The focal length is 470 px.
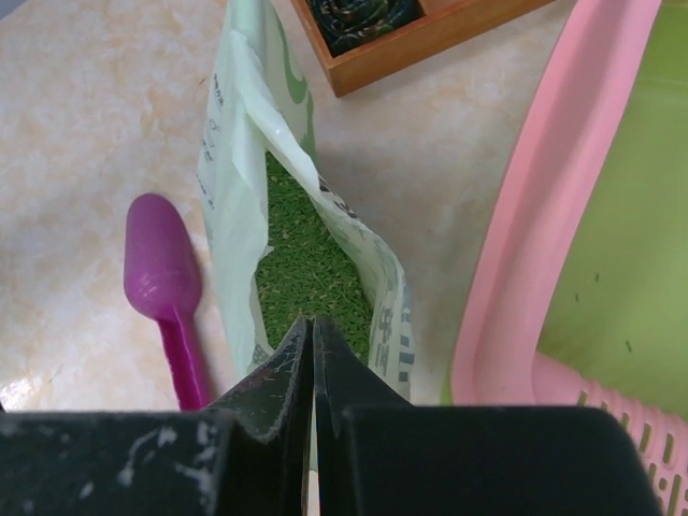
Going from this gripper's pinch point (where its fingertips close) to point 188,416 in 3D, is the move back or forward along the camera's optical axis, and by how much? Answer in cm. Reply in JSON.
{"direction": "back", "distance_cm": 11.5}

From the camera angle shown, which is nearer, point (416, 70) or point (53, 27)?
point (416, 70)

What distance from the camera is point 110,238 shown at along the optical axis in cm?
42.0

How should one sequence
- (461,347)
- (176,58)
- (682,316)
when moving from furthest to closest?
(176,58)
(682,316)
(461,347)

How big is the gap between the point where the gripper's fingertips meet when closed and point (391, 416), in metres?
0.12

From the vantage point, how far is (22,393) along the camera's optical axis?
1.324 feet

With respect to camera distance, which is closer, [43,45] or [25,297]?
[25,297]

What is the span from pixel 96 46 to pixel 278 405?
510mm

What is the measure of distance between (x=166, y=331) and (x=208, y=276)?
0.06 m

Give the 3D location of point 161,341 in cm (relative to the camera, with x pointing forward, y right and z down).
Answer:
(39.6, -15.8, 7.2)

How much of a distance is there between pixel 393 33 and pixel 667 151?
234 mm

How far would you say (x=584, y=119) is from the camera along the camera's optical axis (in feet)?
0.79

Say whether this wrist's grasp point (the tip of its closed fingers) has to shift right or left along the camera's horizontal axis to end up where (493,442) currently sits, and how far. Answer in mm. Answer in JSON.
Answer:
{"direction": "right", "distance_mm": 19}

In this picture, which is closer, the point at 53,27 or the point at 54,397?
the point at 54,397

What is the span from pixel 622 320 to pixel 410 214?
179 millimetres

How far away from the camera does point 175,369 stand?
1.211 feet

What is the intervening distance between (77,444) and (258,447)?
0.01 m

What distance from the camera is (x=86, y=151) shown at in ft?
1.44

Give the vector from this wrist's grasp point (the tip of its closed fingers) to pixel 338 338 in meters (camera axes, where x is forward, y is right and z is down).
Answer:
(-0.027, 0.007, -0.001)

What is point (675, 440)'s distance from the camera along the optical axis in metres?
0.25

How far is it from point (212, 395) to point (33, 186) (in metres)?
0.27

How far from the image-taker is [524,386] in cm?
25.1

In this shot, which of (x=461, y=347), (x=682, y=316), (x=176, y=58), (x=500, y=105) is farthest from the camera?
(x=176, y=58)

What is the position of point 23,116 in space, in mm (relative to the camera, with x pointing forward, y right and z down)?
(457, -325, -143)

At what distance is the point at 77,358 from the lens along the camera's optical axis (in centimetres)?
40.3

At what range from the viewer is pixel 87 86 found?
0.45 m

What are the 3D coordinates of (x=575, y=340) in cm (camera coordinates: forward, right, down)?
(35.2, 17.3, 6.2)
